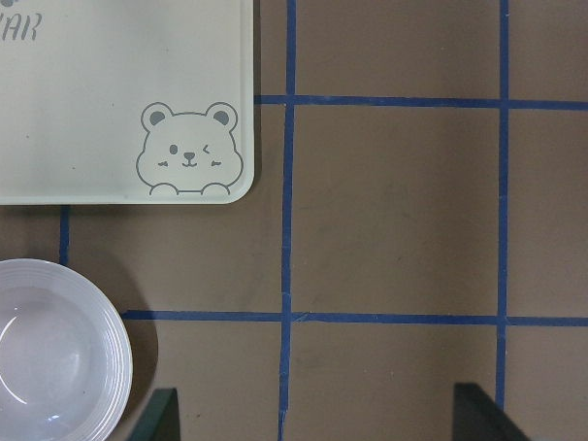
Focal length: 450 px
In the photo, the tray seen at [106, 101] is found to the left of the gripper.
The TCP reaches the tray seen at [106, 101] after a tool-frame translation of 8.0 inches to the left, 6.5 inches up and 14.0 inches forward.
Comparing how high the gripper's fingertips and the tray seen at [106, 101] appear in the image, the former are lower.
